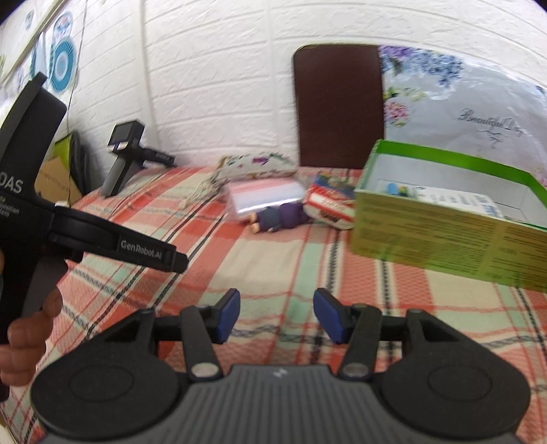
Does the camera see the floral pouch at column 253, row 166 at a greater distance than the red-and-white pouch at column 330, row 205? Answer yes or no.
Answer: yes
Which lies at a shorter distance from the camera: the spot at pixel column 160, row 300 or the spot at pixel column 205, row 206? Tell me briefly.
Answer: The spot at pixel column 160, row 300, by the look of it.
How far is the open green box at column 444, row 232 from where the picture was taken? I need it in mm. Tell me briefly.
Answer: 184 mm.
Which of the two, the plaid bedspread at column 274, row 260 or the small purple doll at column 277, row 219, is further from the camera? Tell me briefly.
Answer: The small purple doll is the farther one.
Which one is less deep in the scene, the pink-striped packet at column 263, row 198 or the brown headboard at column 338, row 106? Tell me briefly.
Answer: The pink-striped packet sits closer.
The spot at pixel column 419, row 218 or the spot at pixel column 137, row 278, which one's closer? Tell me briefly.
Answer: The spot at pixel column 419, row 218, by the look of it.
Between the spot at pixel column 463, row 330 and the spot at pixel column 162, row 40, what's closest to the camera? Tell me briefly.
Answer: The spot at pixel column 463, row 330 is nearer the lens.
